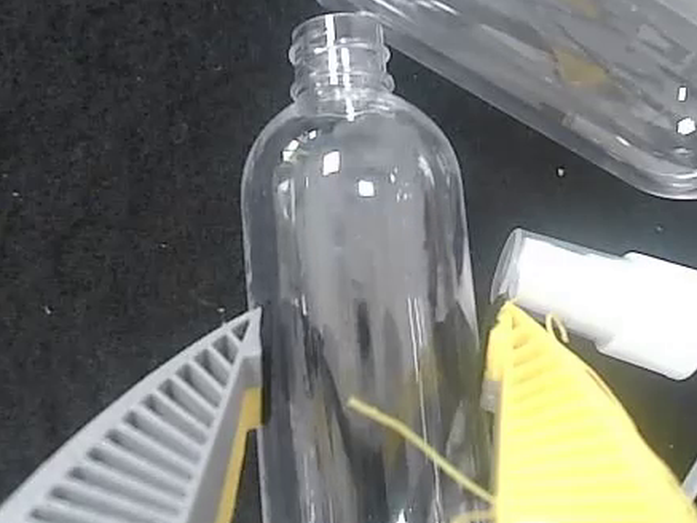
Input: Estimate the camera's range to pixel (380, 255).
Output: about 5.1in
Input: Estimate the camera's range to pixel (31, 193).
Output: about 6.4in
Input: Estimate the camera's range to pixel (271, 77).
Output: about 6.7in
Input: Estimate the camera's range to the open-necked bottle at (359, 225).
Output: about 5.1in
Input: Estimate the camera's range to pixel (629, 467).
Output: about 3.8in
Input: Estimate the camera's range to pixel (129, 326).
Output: about 6.3in
